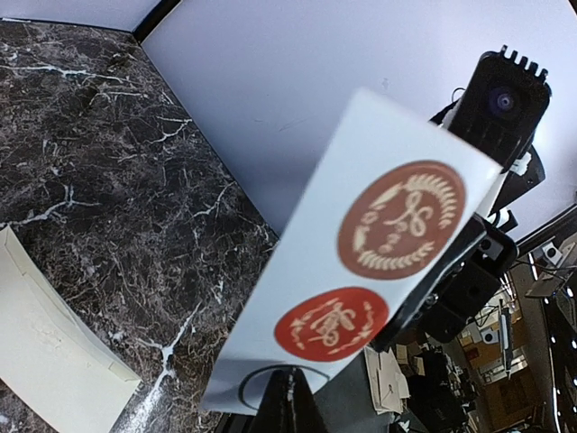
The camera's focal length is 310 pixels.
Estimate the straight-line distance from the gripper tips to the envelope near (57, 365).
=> The Euclidean distance from the gripper fingertips to the envelope near (57, 365) is 26.1cm.
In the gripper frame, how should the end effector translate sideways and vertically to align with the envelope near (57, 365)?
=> To center the envelope near (57, 365) on the tool axis, the gripper moves 21.4cm left and 12.8cm down.
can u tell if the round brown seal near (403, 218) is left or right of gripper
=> Compared with the jaws, the round brown seal near (403, 218) is off to the right.
